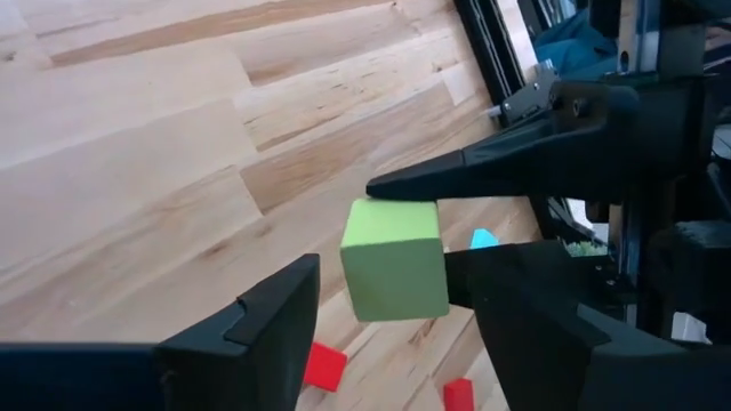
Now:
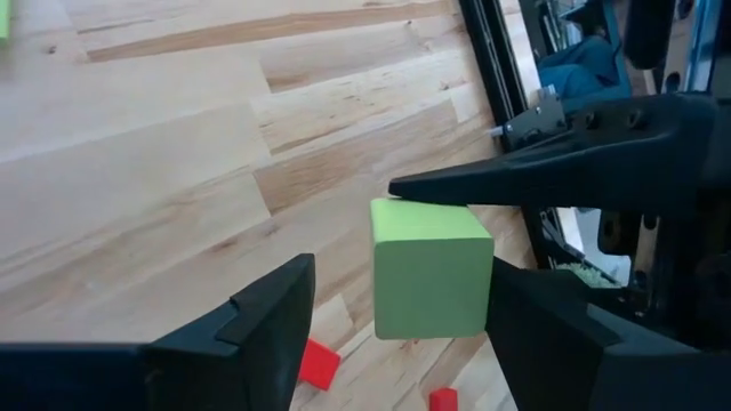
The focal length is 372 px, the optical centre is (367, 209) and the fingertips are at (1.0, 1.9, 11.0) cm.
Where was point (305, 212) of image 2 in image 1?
[299, 209]
